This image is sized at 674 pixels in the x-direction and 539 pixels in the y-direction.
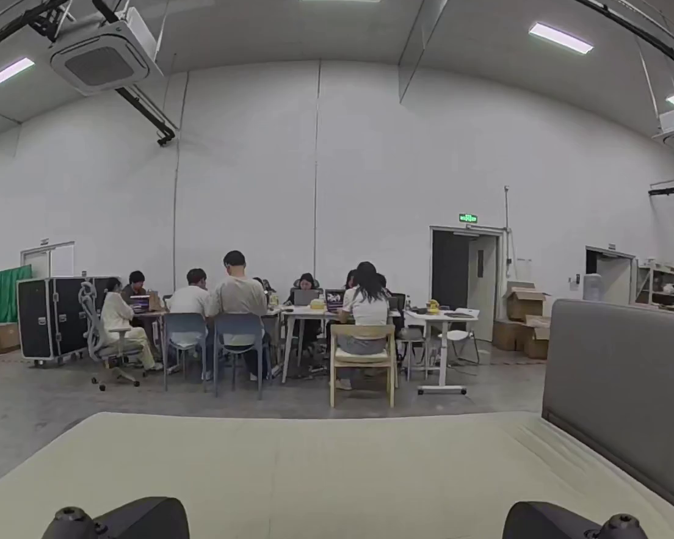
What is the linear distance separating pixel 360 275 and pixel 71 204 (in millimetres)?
6556

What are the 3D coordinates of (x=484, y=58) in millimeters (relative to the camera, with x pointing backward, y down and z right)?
(-5699, -4259, 2728)

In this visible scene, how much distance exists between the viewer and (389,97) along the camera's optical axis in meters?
6.29

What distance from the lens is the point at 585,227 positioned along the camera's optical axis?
6.43 m

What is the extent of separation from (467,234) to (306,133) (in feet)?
11.52

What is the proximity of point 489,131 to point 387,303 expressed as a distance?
533.6 cm

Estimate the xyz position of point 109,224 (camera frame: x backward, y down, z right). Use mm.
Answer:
(-5916, -1078, -4396)

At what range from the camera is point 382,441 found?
1.08 meters

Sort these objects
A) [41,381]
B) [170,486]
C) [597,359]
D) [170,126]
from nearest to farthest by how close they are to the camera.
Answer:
[170,486] → [597,359] → [41,381] → [170,126]

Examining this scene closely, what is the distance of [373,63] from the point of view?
6317 mm

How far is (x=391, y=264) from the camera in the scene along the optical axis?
241.20 inches

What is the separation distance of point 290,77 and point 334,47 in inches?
39.81

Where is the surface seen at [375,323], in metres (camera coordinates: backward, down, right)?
(-2.883, 0.453, 0.326)

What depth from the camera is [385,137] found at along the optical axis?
6.24 metres

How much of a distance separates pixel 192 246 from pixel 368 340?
433.5 centimetres

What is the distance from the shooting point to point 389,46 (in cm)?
575.5

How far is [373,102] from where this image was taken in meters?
6.27

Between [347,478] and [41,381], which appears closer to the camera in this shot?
[347,478]

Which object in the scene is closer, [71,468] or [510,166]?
[71,468]

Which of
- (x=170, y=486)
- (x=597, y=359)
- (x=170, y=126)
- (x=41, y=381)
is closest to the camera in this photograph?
(x=170, y=486)

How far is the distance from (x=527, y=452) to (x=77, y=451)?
5.104 ft

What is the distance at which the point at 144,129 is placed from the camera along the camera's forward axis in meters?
6.04

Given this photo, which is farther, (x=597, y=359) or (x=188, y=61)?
(x=188, y=61)
